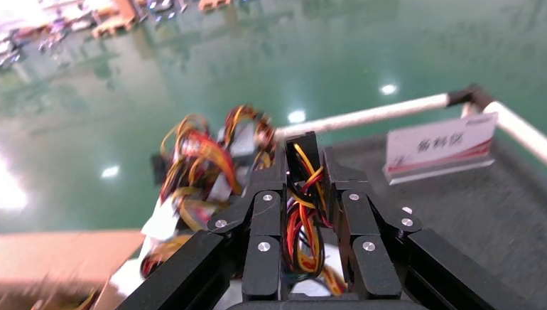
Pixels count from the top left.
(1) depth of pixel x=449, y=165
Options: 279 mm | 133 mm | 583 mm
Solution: 583 mm
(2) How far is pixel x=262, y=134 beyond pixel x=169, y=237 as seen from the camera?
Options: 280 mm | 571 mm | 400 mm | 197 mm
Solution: 197 mm
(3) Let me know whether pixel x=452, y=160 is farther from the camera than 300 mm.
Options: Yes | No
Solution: Yes
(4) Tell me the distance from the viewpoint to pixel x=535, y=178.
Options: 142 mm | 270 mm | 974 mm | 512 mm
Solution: 512 mm
